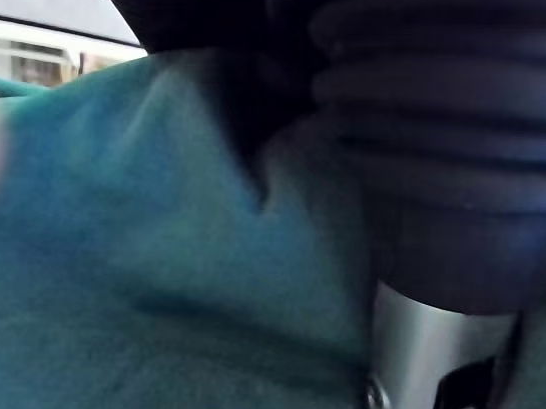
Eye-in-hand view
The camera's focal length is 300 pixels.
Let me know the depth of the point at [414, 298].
around 0.062 m
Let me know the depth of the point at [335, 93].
around 0.060 m
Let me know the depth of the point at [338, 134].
around 0.064 m
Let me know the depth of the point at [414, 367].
around 0.061 m
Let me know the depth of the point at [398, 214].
around 0.061 m
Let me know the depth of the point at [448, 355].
around 0.058 m
